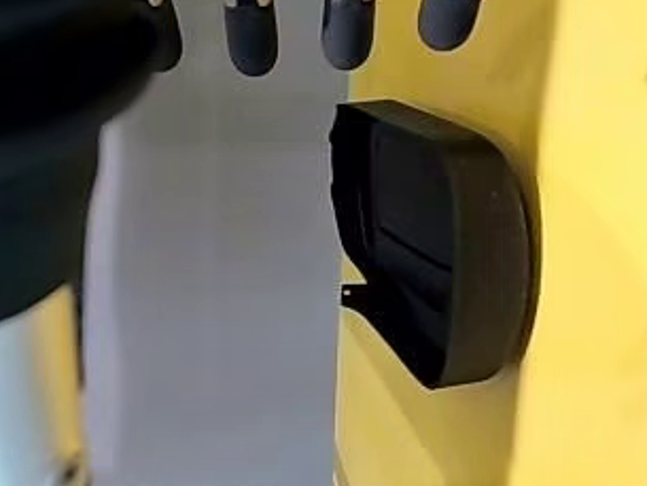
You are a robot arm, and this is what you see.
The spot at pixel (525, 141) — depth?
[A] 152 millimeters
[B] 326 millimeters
[B] 326 millimeters
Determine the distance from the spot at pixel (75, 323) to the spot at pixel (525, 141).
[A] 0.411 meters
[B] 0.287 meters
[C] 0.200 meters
[B] 0.287 meters
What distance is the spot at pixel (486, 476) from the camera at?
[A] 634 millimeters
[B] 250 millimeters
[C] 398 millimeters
[C] 398 millimeters
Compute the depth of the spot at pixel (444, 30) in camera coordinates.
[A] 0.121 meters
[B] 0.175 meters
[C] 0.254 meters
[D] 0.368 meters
[B] 0.175 meters
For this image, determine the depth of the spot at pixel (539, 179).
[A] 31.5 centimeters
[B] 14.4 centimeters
[A] 31.5 centimeters
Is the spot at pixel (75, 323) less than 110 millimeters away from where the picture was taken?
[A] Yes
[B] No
[A] Yes
